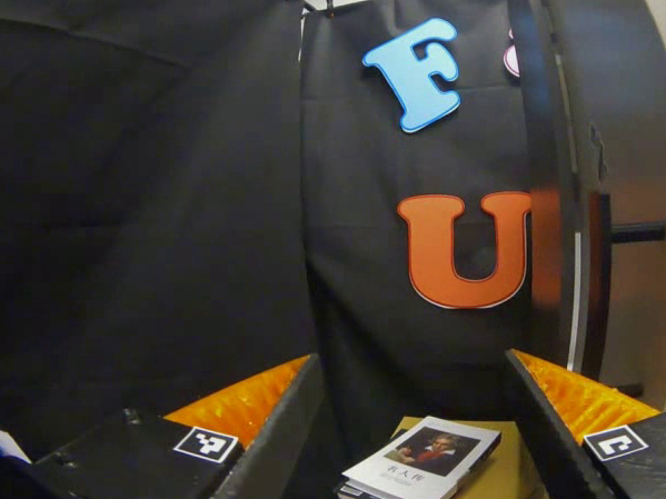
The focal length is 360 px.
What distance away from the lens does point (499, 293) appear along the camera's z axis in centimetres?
76.4

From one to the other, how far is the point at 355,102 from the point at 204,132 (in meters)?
0.412

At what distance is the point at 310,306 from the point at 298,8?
3.126 feet

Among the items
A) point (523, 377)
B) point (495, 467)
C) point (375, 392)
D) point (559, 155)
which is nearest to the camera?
point (523, 377)

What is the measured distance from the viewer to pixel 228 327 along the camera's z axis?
0.739 m

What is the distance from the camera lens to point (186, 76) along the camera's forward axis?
62.1cm

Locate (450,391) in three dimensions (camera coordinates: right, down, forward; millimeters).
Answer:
(285, 441, 844)

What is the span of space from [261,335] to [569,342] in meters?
0.655

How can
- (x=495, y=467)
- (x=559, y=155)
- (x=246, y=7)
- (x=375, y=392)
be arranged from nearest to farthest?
(x=559, y=155)
(x=495, y=467)
(x=246, y=7)
(x=375, y=392)

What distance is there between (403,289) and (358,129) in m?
0.473

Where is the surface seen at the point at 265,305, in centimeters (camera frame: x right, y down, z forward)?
(-16.0, 14.7, 80.9)

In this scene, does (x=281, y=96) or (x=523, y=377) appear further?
(x=281, y=96)

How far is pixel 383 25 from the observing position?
80.9cm

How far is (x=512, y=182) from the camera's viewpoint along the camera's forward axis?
2.407 ft

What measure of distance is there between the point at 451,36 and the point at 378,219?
0.592 metres

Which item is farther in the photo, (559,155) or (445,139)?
(445,139)

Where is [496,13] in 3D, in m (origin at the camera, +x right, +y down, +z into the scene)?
(0.402, -0.718, 0.679)

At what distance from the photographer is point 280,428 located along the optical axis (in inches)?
4.09

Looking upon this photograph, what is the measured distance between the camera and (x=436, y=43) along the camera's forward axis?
29.71 inches

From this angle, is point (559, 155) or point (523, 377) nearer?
point (523, 377)

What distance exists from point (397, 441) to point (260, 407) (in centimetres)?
64.8

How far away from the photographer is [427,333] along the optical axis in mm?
845

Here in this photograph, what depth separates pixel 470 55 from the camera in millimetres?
731
